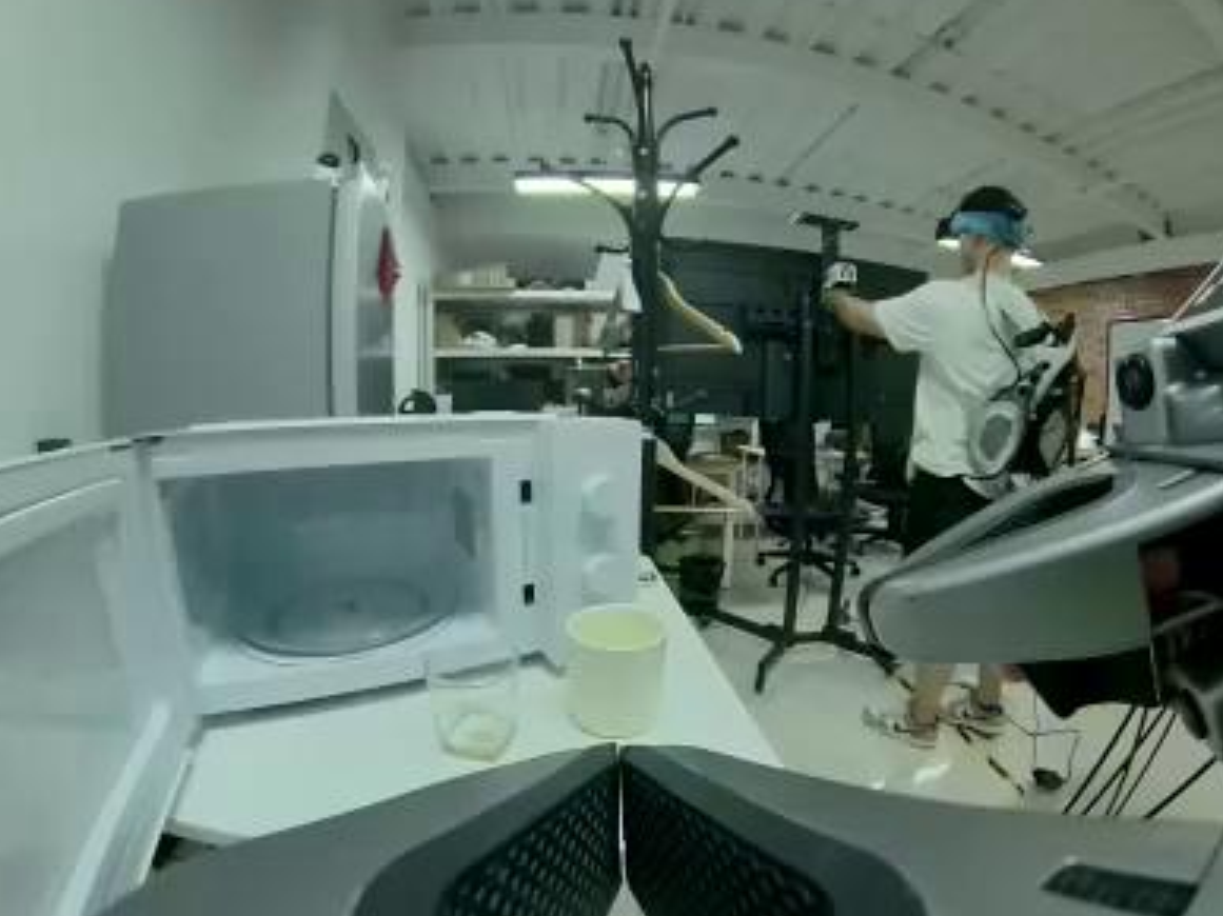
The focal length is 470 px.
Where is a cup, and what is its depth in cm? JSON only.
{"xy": [617, 664], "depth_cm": 36.0}
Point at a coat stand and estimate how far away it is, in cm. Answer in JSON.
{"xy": [655, 244], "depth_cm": 84.0}
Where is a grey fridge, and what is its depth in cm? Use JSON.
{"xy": [241, 301], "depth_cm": 72.4}
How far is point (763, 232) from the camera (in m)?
3.450
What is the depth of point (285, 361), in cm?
77.7
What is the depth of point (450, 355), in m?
3.348
